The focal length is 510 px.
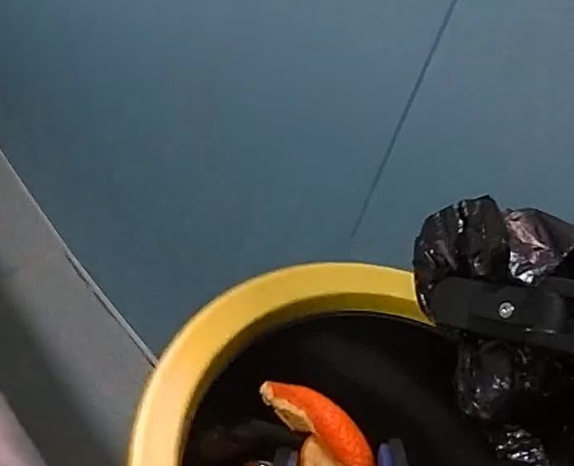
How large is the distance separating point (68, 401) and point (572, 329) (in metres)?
0.81

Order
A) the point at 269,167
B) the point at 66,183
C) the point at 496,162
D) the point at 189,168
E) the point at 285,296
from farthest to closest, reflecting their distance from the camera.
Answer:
the point at 66,183
the point at 189,168
the point at 269,167
the point at 496,162
the point at 285,296

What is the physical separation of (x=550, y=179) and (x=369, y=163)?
0.16 metres

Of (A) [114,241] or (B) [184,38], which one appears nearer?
(B) [184,38]

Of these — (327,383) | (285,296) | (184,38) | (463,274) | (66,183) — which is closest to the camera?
(463,274)

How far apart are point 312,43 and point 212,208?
246 millimetres

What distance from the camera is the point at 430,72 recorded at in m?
0.37

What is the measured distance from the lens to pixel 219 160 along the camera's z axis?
22.70 inches

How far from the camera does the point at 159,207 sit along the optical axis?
0.70 m

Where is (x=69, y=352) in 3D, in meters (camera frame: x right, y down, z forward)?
(-0.390, 0.195, 0.824)

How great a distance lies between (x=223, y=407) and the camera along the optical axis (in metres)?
0.25

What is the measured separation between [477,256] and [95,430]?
728 millimetres

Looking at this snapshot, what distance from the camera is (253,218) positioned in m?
0.56

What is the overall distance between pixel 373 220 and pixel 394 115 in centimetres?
9.6

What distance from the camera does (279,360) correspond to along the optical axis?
0.27 meters

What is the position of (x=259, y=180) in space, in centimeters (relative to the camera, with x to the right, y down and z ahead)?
(-2.9, -5.6, 53.5)

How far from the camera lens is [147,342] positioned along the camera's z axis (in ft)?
2.79

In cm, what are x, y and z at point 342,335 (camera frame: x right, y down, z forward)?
(3.2, 6.0, 29.1)

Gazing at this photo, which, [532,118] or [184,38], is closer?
[532,118]

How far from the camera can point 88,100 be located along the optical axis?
0.79 meters

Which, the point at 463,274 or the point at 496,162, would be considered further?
the point at 496,162

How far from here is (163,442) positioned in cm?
17.5

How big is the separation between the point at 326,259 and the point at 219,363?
0.915 ft
